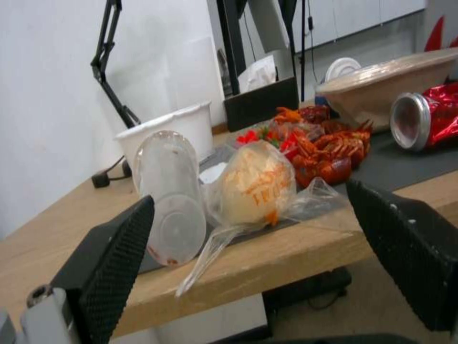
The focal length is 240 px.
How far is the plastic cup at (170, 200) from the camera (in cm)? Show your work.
True size ≈ 14.0 cm
Edges: (159, 131), (181, 263)
Size in pixels = √((181 - 159)² + (263 - 131)²) = 134 px
Depth = focal length · true size / size in pixels = 240 · 14.0 / 134 = 25.1 cm
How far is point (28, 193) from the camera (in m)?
0.828
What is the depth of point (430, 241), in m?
0.071
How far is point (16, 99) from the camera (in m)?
0.759
